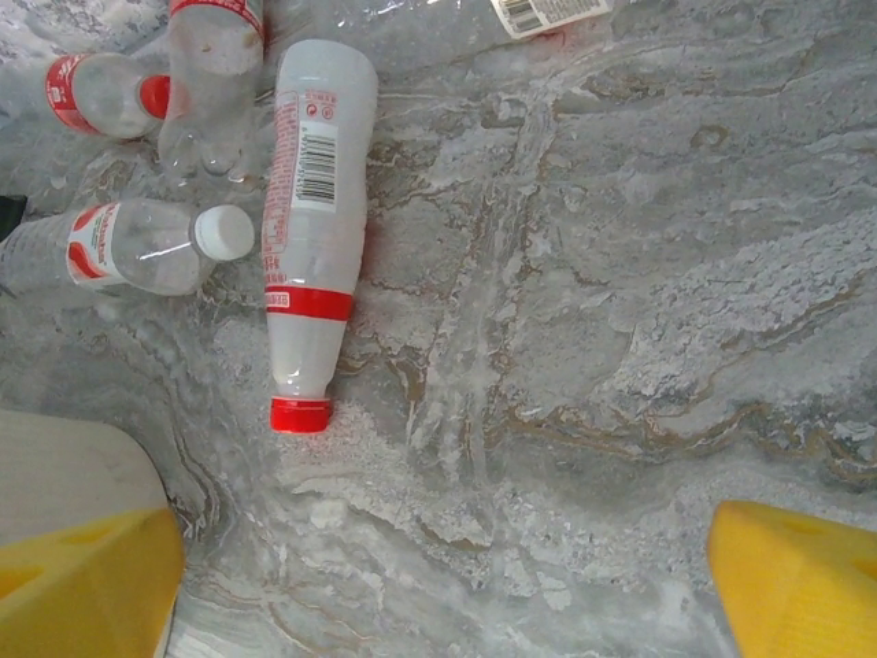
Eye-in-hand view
End to end, the red-capped bottle spans about 205 mm.
The red-capped bottle is approximately 52 mm in width.
The estimated depth of the desk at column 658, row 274 from the camera is 232 mm.
